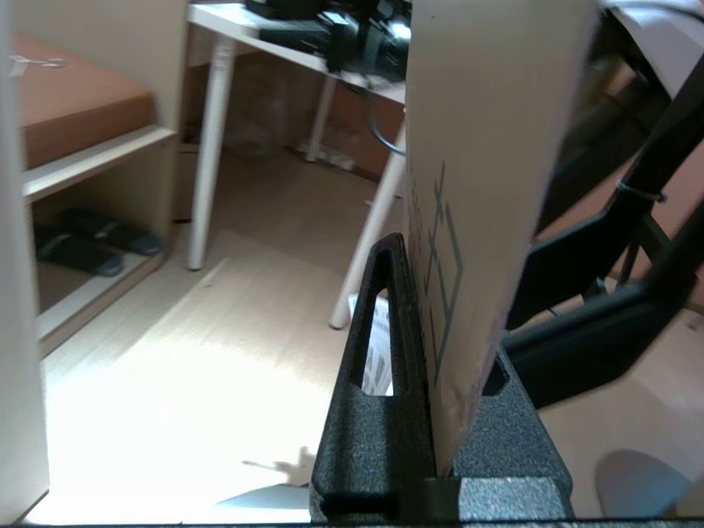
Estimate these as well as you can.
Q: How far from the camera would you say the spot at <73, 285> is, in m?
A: Approx. 1.172 metres
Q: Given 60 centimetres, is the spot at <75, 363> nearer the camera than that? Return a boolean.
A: False
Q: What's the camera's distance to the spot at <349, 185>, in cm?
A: Approx. 219.6 centimetres
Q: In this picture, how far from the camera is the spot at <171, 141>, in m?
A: Approx. 1.207 metres
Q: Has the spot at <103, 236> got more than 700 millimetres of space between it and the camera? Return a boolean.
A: True
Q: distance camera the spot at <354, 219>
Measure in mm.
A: Approx. 1976 millimetres
